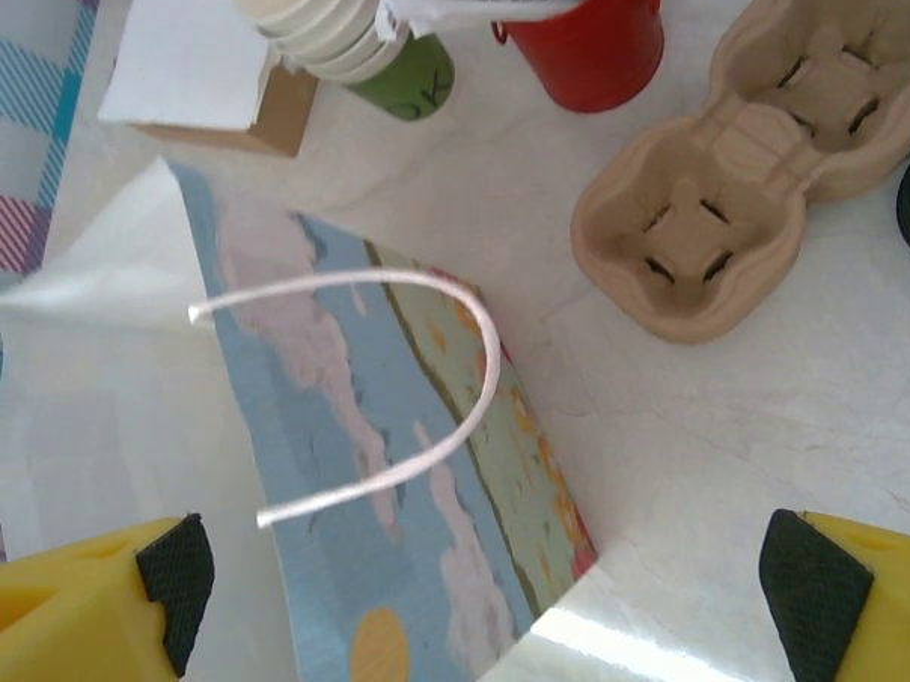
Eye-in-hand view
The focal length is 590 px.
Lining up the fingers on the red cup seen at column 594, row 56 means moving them 2.8 inches right and 2.3 inches up.
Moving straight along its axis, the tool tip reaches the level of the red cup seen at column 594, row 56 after 13.0 inches.
